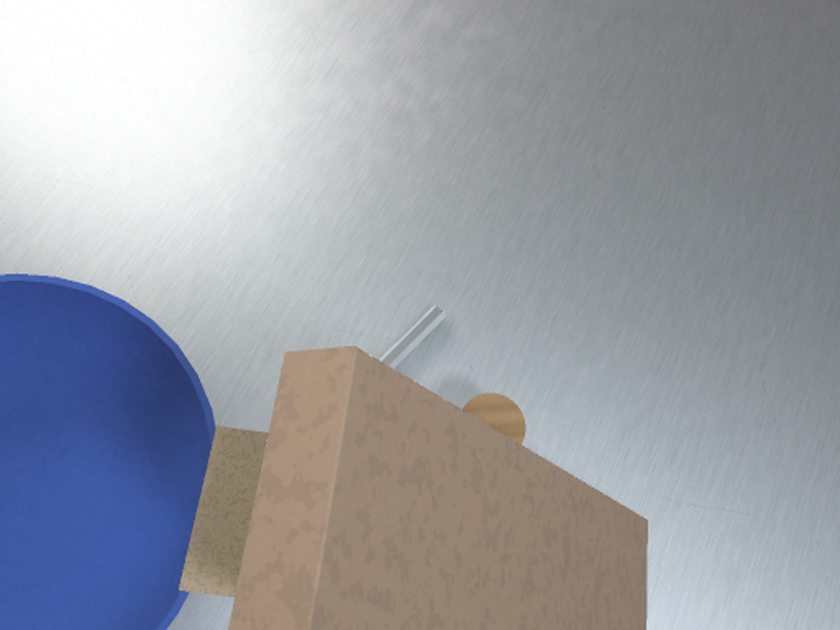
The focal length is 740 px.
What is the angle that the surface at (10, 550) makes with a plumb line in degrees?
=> 90 deg
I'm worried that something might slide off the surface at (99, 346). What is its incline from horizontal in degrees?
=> 44 deg
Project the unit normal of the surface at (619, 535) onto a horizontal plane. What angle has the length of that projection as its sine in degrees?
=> 54 deg
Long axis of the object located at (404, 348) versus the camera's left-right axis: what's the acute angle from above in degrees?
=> 47 deg
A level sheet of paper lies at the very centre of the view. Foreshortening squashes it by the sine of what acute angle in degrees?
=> 68 deg
